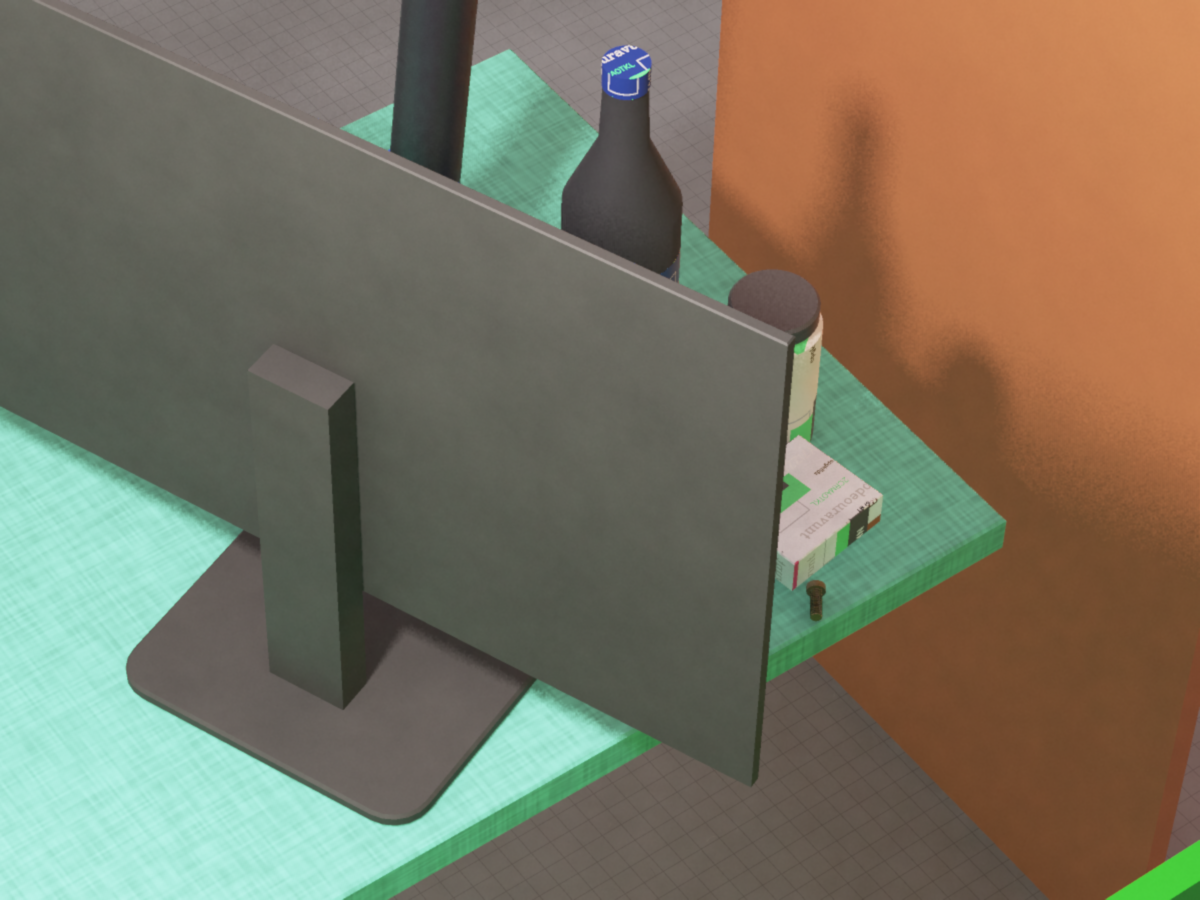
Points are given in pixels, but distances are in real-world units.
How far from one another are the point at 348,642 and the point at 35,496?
280 mm

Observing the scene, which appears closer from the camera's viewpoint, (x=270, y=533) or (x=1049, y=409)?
(x=270, y=533)

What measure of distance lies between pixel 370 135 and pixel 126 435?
447mm

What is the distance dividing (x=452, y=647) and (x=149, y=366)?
0.269 metres

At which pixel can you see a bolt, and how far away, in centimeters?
[816, 596], 232.9 centimeters

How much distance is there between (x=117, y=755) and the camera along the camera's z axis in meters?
2.247

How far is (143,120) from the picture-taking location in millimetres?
2027

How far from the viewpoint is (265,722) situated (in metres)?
2.253

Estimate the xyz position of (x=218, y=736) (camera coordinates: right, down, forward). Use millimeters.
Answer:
(-232, 174, 2252)

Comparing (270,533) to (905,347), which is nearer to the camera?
(270,533)

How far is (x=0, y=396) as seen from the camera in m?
2.298

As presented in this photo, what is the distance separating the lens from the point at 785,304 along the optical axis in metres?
2.340

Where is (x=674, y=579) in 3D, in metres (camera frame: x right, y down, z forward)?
(0.041, 0.071, 2.030)

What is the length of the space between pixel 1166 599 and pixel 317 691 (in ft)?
2.326

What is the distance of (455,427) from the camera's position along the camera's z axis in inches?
80.75

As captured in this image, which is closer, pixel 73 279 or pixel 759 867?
pixel 73 279

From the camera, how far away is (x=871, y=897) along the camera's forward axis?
3020 millimetres

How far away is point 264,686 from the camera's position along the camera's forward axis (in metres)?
2.272
